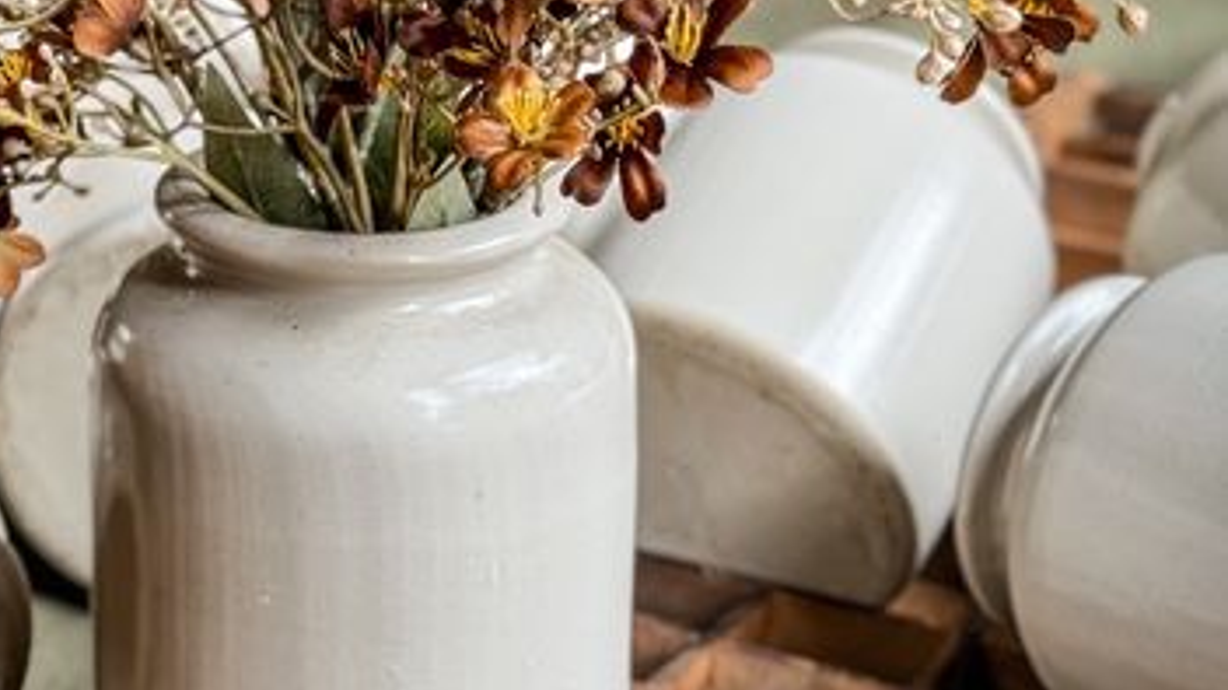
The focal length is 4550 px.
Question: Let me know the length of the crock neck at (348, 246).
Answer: 6cm

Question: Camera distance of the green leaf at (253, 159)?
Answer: 78cm

